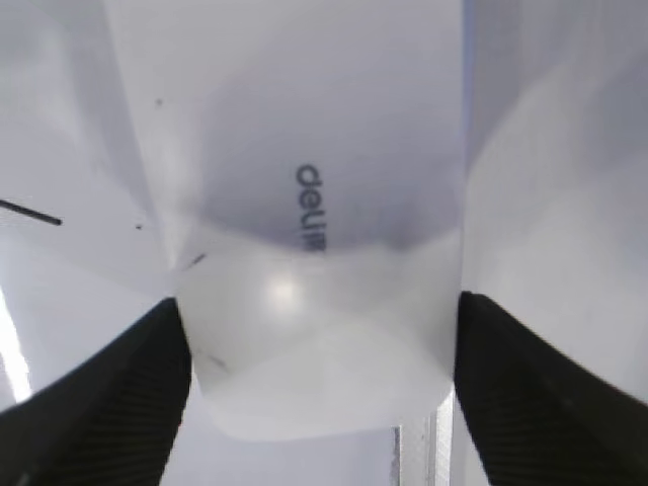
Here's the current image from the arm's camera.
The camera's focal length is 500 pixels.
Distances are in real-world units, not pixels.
* **dist the spot at pixel column 4, row 120 to the spot at pixel column 611, row 75:** 15.6 centimeters
* **distance camera to the eraser at pixel column 315, row 263:** 10.5 centimeters
* **the spot at pixel column 494, row 156 z-depth:** 14.2 centimeters
* **camera range to the spot at pixel column 394, row 148:** 9.7 centimeters
* **camera-to-spot at pixel column 611, row 75 distance:** 13.6 centimeters
* **depth margin the spot at pixel column 4, row 120 over the spot at pixel column 74, row 383:** 3.8 centimeters
* **distance from camera to the spot at pixel column 169, row 104:** 9.2 centimeters
